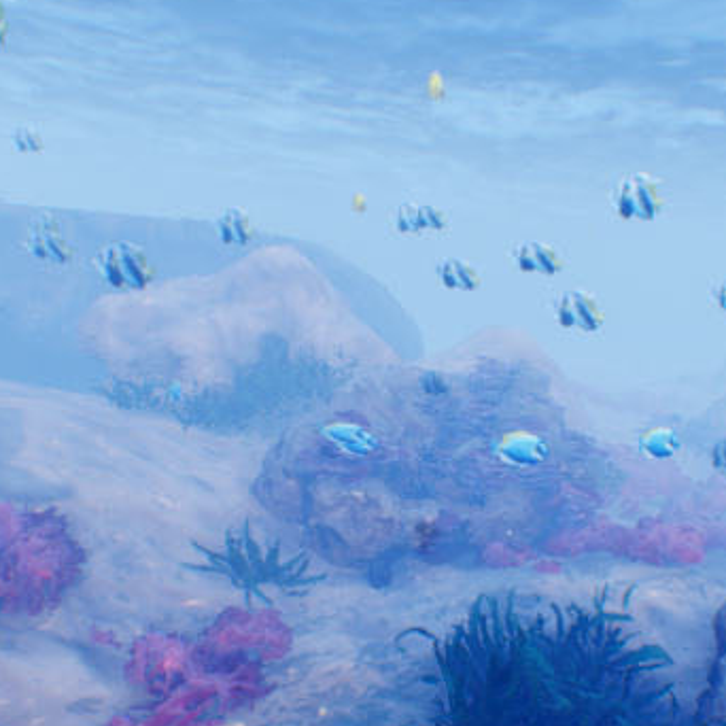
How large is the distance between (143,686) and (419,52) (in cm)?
2182

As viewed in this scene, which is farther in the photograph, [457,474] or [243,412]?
[243,412]

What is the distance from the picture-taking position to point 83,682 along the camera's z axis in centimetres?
800

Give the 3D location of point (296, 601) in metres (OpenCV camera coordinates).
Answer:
(-1.10, 4.07, 11.17)

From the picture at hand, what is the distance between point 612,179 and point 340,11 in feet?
92.1

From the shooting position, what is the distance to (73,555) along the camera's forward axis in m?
9.69

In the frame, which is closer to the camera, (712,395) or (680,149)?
(680,149)

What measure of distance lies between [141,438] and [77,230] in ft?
43.9

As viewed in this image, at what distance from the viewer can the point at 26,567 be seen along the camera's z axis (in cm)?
886

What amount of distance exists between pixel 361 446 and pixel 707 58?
1809cm

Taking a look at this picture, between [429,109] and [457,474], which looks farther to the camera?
[429,109]

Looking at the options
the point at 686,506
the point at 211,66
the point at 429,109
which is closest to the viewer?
the point at 686,506

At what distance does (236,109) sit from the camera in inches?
1430

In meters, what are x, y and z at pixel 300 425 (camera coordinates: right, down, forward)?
(-1.30, 1.45, 14.83)

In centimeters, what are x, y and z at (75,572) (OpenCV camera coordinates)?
(-395, 295, 948)

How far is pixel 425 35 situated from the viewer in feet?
73.6

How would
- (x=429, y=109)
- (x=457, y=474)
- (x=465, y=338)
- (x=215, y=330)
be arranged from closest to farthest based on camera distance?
(x=457, y=474) < (x=215, y=330) < (x=465, y=338) < (x=429, y=109)

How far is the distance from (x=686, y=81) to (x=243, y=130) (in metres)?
25.7

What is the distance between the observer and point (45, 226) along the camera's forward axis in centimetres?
1186

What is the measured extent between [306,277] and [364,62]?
927cm

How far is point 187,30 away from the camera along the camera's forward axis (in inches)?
983

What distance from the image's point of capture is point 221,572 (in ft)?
38.1

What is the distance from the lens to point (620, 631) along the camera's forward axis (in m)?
8.61
